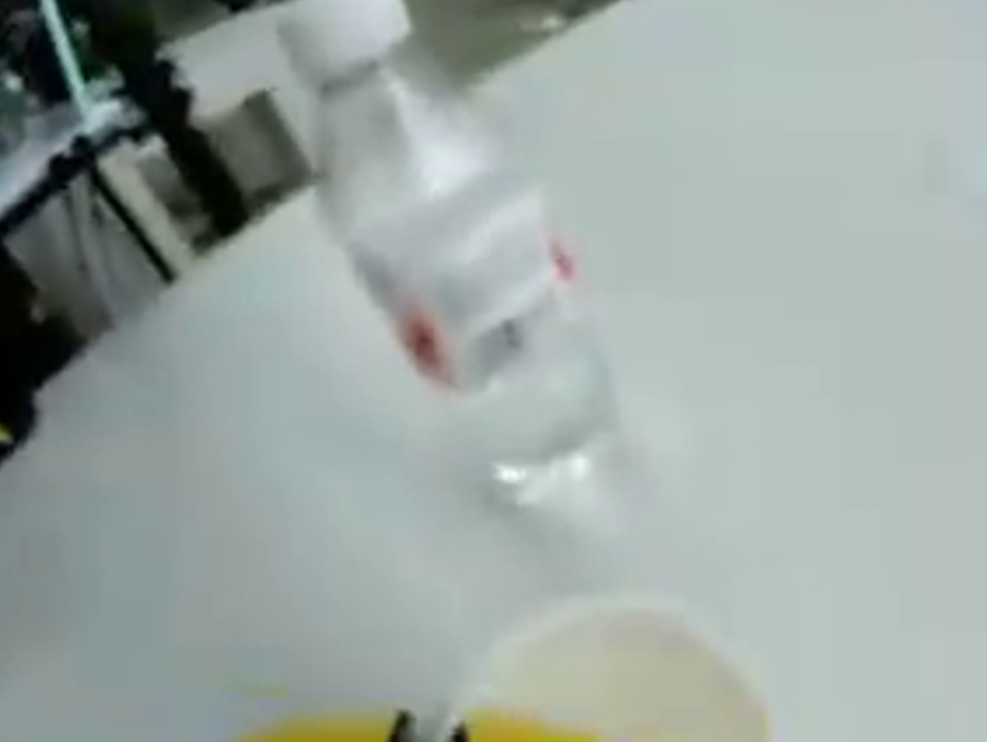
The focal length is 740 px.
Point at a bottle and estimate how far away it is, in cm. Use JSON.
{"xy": [442, 229], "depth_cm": 18.5}
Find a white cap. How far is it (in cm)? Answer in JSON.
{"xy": [351, 22], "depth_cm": 16.6}
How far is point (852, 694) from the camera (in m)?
0.156
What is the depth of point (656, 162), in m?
0.398
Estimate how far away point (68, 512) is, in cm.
39.3
